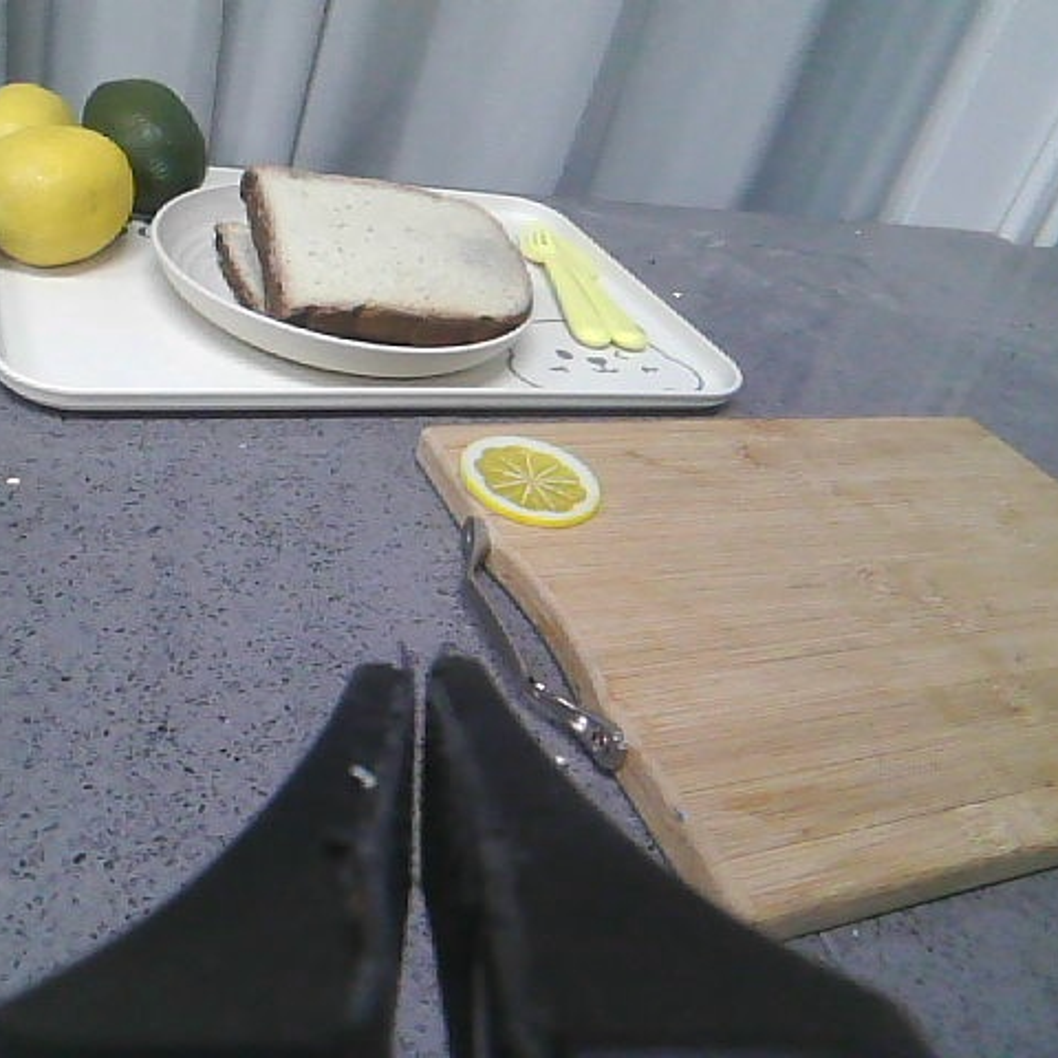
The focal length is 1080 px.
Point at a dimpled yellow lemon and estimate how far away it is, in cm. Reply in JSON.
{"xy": [54, 188], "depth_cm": 49.8}
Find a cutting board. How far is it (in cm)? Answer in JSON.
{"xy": [843, 627], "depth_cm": 39.9}
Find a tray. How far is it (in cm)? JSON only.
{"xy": [93, 336], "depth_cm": 48.5}
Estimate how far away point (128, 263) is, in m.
0.55
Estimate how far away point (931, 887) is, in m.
0.32
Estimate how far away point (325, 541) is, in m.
0.40
